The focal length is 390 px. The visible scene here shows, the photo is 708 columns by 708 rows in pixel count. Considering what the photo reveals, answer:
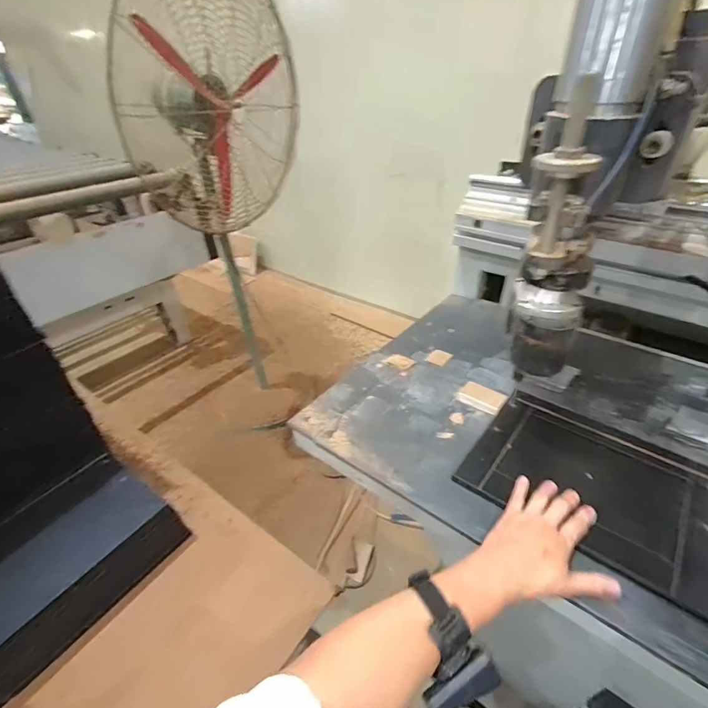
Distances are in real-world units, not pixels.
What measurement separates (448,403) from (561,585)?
0.987 ft

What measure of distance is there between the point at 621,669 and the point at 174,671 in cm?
62.0

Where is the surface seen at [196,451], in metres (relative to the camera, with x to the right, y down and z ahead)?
(-0.709, 0.445, 1.809)

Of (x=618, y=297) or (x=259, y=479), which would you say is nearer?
(x=618, y=297)

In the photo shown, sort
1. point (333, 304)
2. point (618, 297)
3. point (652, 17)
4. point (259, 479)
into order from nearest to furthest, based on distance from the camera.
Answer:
point (652, 17)
point (618, 297)
point (259, 479)
point (333, 304)

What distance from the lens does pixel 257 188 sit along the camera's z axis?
1313mm

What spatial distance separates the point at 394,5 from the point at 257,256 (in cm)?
159.1

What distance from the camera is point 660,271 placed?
63.9 centimetres

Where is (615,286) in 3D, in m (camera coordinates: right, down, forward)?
(0.518, -0.133, 0.745)

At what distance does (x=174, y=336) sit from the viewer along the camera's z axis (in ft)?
6.72

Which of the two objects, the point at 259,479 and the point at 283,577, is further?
the point at 259,479

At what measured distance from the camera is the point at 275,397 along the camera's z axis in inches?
79.93

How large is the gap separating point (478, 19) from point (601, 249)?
206.1cm

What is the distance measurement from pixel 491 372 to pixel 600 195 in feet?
1.18

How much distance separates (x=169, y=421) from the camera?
176.9 cm

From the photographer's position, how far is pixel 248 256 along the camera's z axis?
2.71 metres

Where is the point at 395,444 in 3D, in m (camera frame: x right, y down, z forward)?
(0.062, 0.133, 0.567)

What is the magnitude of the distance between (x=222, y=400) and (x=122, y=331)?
69.7cm

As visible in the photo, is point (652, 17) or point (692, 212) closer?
point (652, 17)

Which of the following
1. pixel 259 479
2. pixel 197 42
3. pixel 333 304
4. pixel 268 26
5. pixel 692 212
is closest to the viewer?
pixel 692 212

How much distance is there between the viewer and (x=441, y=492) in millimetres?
494

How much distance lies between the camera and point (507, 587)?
14.35 inches

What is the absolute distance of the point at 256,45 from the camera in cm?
108.3
